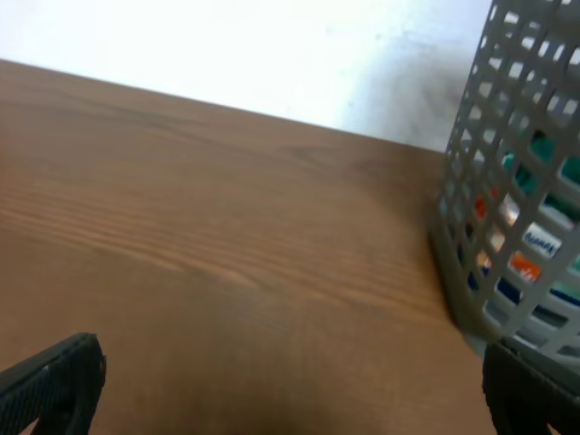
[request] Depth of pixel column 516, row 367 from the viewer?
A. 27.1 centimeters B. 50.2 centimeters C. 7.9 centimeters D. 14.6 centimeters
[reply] C
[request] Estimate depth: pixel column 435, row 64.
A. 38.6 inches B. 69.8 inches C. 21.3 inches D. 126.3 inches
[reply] C
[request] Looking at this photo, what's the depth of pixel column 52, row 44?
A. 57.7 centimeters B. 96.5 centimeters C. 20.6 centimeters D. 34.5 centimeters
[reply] A
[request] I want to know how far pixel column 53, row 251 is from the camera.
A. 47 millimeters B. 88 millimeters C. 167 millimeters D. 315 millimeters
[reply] D
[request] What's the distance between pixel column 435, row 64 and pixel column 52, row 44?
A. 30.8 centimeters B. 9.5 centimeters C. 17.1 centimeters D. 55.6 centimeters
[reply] D
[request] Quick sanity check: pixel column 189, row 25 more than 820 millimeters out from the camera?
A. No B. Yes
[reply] A
